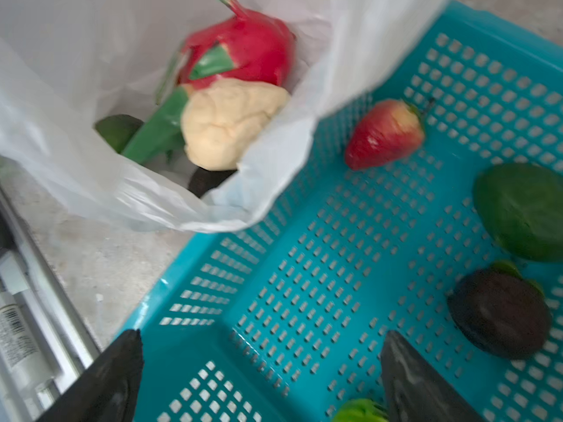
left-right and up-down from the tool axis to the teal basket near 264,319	Right by 0.3 cm, then down by 14.6 cm
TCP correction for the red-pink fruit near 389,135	Right by 11.2 cm, then up by 0.2 cm
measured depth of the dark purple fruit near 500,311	20.7 cm
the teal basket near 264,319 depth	27.3 cm
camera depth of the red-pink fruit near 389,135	25.5 cm
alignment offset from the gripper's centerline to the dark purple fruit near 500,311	Right by 16.9 cm, then down by 8.6 cm
